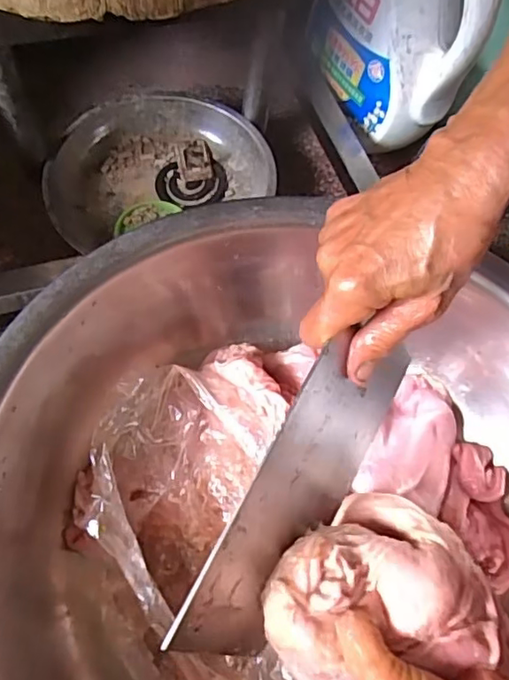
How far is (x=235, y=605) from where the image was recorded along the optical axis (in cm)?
32.0

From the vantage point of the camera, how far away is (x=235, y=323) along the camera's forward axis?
1.587ft

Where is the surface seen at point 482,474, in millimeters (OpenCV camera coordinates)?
(168, 99, 445)

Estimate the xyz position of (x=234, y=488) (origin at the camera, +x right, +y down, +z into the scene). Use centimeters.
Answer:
(-1.7, 10.3, 40.1)

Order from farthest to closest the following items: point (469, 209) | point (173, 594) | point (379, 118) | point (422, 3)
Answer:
point (379, 118) > point (422, 3) > point (173, 594) > point (469, 209)

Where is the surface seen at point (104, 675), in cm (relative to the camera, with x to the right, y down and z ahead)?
(-10.1, 22.0, 37.6)

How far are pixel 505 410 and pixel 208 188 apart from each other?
1.088ft

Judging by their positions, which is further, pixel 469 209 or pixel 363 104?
pixel 363 104

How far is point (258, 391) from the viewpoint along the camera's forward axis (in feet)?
1.421

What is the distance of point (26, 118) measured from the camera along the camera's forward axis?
464 millimetres

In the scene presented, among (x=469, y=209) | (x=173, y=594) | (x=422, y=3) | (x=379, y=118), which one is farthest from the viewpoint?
(x=379, y=118)

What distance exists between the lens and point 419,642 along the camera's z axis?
32.2 centimetres

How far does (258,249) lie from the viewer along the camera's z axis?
1.429 ft

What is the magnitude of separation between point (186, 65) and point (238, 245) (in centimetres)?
35.6

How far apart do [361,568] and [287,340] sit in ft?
0.695

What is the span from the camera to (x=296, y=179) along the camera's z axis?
59.2 cm

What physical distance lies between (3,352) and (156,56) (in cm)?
46.1

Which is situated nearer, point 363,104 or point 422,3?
point 422,3

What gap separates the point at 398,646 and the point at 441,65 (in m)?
0.444

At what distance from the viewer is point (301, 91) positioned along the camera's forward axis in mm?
583

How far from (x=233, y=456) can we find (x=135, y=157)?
34.0cm

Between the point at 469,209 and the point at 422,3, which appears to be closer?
the point at 469,209

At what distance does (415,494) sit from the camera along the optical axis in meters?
0.436
